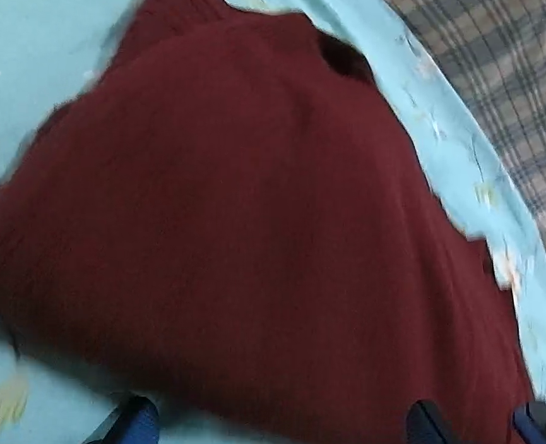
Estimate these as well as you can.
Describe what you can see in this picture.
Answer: A dark red piece of fabric, probably a garment, lies bunched on a light blue floral cloth, with a plaid cloth in the upper right corner and dark gripper tips along the bottom edge.
Point (365, 94) and point (160, 412): which one is nearer to the camera?
Answer: Point (160, 412).
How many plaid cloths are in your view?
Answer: There is one plaid cloth.
Find how much deeper point (131, 0) is than point (34, 95) in this image.
Answer: Approximately 6.1 centimeters.
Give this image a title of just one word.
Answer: Laundry
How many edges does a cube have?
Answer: A cube has twelve edges.
Find the depth of the dark red knitted sweater at (240, 203).
Answer: Approximately 14.2 centimeters.
